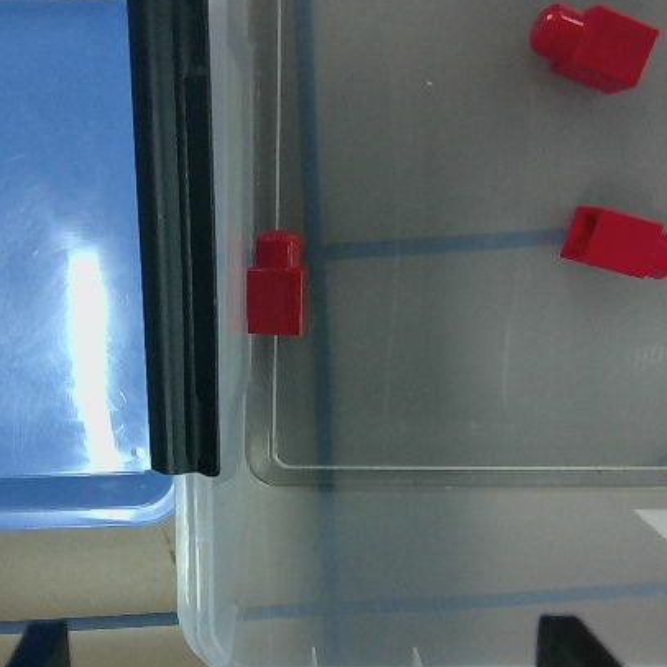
physical length of the red block near 598,46	2.5 inches.
the red block near 598,46 depth value	15.7 inches.
